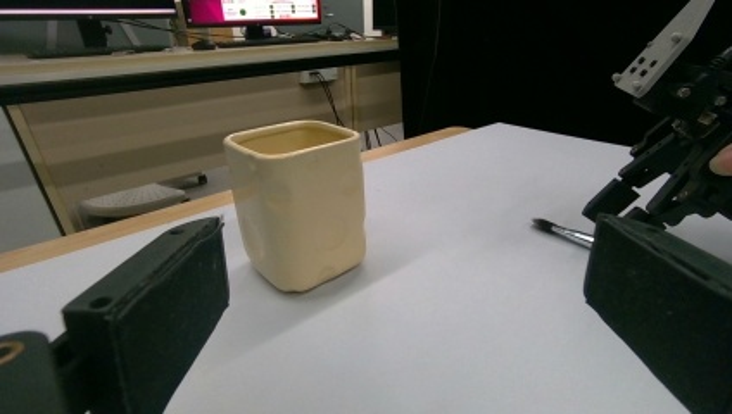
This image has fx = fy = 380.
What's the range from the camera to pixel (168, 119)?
130.6 cm
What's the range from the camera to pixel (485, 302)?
26.5 cm
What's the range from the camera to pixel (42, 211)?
114.3 cm
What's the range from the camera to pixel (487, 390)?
20.1 cm
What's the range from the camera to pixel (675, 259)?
6.8 cm
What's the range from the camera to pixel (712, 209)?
23.3 cm
